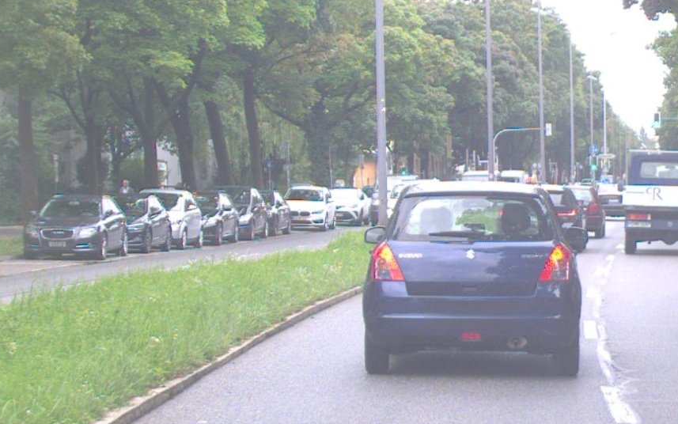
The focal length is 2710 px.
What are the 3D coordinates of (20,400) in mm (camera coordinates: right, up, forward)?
(-1555, -918, 13359)

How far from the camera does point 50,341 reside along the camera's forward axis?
17895 millimetres

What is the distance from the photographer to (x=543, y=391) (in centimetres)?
1862

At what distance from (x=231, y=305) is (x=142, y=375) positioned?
661cm

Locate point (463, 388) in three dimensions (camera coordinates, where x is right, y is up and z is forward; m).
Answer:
(0.90, -1.25, 19.41)

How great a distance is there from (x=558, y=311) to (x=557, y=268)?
32cm

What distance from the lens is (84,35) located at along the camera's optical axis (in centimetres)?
5787

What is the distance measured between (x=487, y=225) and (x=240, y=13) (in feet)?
193

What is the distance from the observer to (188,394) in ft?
60.2

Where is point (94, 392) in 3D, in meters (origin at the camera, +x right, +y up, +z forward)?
(-1.37, -1.01, 15.32)

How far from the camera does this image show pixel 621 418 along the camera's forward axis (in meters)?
16.6

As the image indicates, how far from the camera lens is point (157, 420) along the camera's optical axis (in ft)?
53.6

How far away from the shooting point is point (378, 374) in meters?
20.0

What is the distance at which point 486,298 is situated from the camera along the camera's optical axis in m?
19.7

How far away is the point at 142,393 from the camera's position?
16.9m

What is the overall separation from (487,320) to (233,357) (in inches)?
89.0
